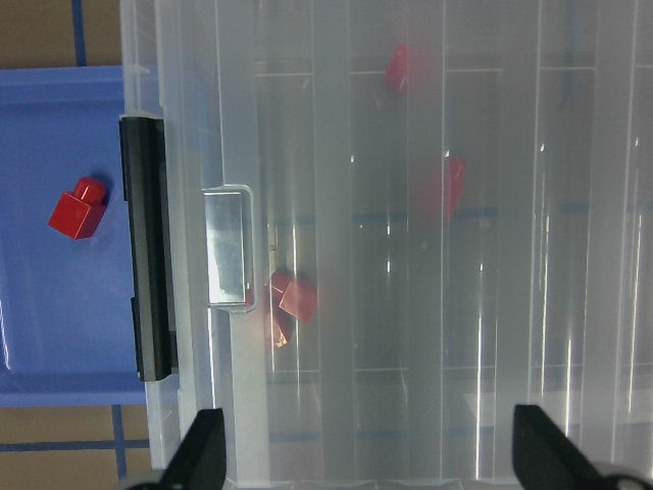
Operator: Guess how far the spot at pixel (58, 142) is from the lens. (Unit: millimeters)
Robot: 474 mm
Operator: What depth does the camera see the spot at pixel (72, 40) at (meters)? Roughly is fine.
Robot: 0.46 m
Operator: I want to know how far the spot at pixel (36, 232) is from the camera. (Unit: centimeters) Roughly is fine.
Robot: 49 cm
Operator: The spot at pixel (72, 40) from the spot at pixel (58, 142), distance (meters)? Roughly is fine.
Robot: 0.10 m
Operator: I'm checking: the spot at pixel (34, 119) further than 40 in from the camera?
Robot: No
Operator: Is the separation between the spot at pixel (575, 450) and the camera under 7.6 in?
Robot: Yes
